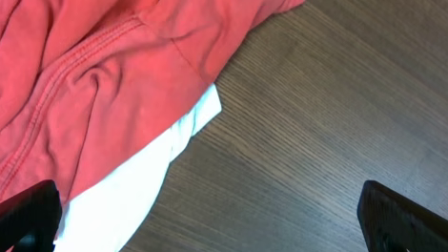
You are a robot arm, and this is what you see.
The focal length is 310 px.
The camera's distance to the red garment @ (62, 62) comes out to 0.18 m.
To center the red garment on the tool axis, the gripper moves 0.09 m left and 0.00 m up.
